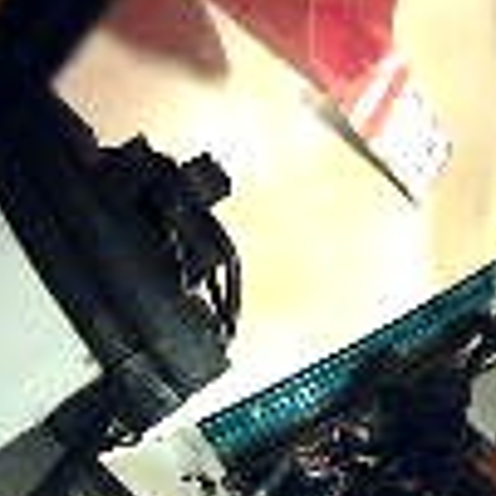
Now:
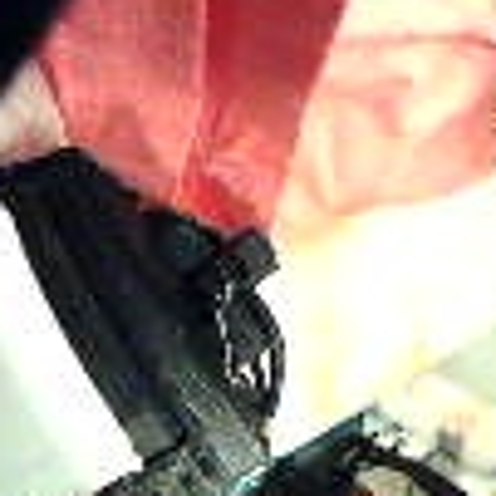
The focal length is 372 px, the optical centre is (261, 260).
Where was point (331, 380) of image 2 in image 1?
[471, 185]
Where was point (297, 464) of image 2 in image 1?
[398, 356]
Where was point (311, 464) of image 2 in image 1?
[420, 355]
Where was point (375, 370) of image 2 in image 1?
out of view
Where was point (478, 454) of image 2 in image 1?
out of view
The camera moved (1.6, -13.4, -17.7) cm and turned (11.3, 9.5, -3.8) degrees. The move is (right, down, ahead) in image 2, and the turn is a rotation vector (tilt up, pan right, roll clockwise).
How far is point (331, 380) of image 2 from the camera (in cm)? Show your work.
In image 1: (471, 185)
Lens distortion: too large to triangulate
Depth by eye ≈ 41.3 cm
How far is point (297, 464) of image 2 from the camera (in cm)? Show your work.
In image 1: (398, 356)
Lens distortion: too large to triangulate
Depth by eye ≈ 50.2 cm
